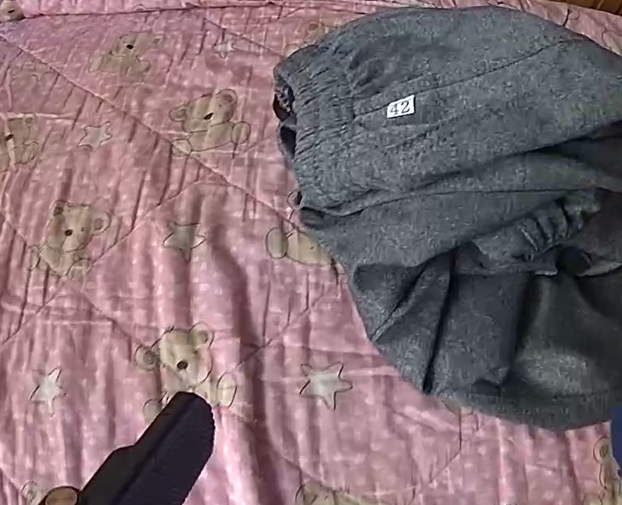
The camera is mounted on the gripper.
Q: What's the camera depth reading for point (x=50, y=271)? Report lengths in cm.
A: ~28.7 centimetres
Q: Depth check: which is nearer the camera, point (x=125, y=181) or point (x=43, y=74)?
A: point (x=125, y=181)
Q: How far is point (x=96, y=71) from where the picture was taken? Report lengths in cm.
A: ~37.1 centimetres
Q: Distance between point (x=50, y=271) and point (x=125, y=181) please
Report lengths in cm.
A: ~7.9 centimetres
